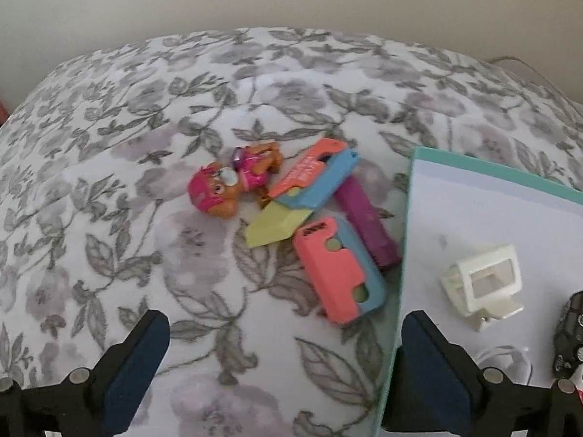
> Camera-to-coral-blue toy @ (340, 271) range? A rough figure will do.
18 centimetres
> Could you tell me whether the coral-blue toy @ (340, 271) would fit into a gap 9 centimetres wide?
Yes
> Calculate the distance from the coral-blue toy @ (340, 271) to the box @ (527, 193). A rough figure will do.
19 centimetres
